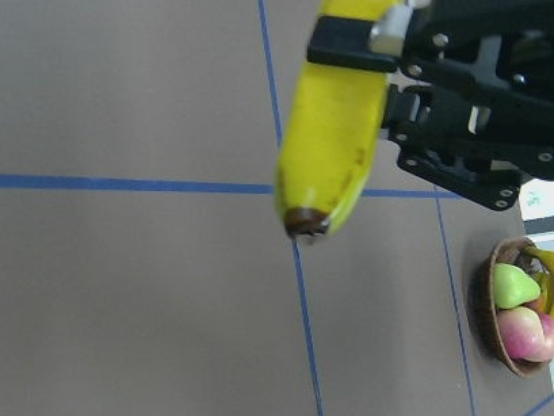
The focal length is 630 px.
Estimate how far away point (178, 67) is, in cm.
60.3
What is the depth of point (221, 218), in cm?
61.4
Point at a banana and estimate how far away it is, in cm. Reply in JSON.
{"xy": [337, 109], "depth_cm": 26.8}
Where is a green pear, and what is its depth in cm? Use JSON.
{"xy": [515, 289], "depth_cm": 97.0}
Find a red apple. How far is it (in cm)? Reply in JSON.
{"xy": [520, 329], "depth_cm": 96.5}
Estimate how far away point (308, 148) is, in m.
0.269
